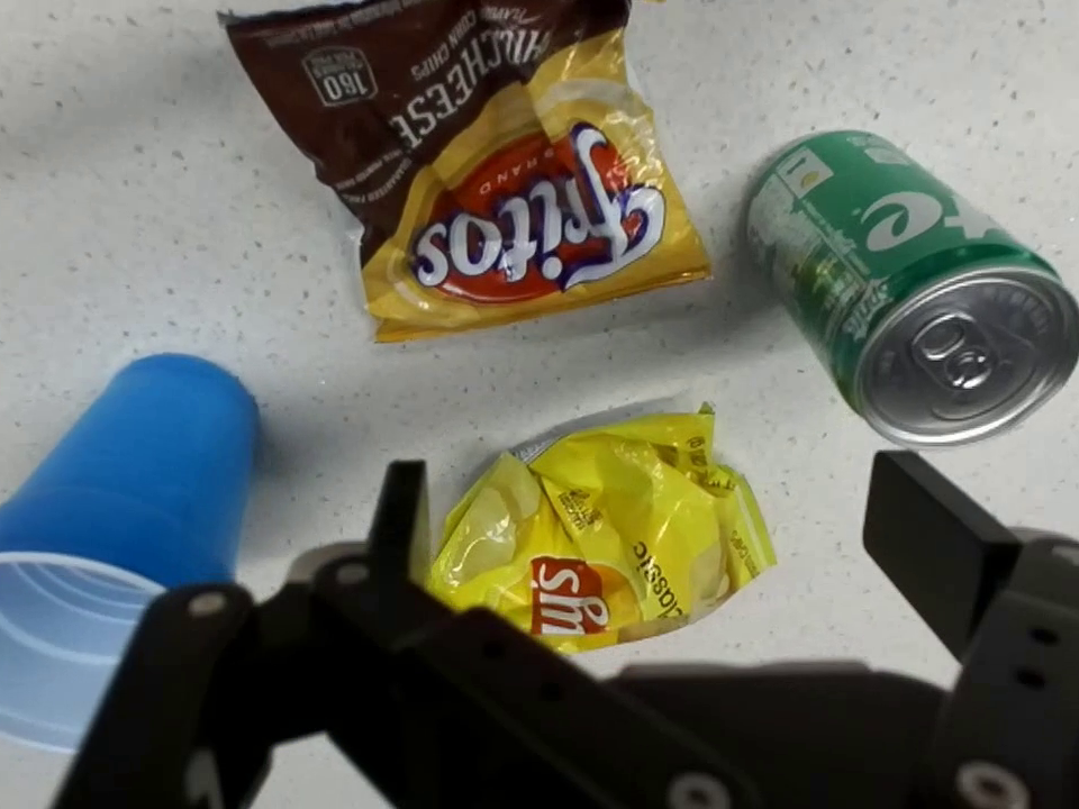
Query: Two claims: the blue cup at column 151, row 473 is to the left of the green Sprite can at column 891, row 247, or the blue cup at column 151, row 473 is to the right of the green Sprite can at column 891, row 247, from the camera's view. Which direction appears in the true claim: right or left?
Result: Left.
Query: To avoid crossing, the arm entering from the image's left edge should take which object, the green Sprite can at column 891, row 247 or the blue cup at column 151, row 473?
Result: The blue cup.
